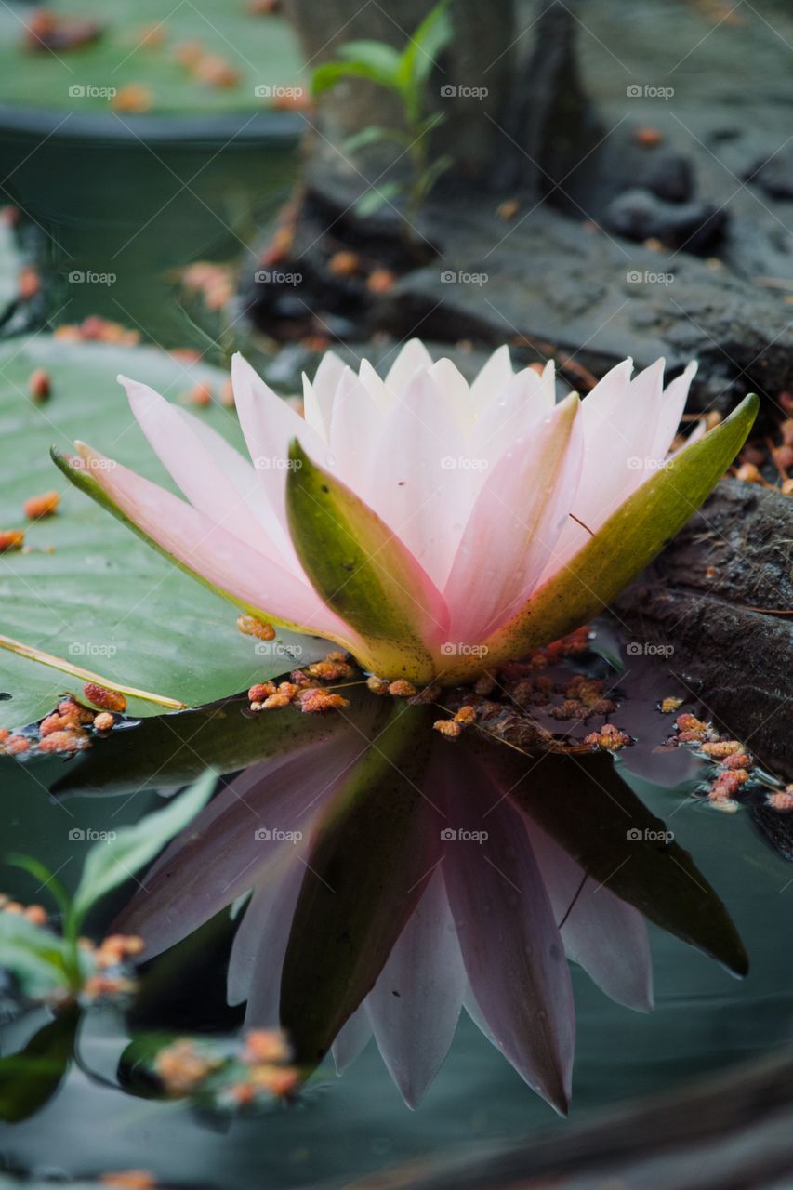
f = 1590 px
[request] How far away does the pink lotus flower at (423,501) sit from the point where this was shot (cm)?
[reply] Estimated at 25.9 cm.
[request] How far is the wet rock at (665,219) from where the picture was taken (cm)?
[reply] Looks like 43.7 cm.
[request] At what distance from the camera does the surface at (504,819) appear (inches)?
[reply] Estimated at 10.1 in.
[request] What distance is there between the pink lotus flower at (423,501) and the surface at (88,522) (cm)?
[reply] Straight line: 9.5 cm.
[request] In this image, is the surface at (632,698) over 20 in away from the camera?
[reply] no
